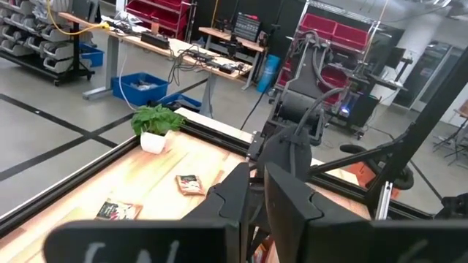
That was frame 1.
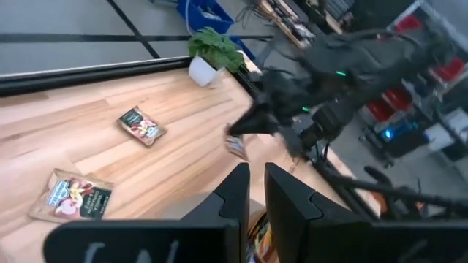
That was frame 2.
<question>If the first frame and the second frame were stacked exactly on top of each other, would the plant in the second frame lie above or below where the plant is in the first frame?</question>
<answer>above</answer>
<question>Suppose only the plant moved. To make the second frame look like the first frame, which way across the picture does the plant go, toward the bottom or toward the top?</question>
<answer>toward the bottom</answer>
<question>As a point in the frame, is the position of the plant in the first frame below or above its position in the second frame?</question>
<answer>below</answer>
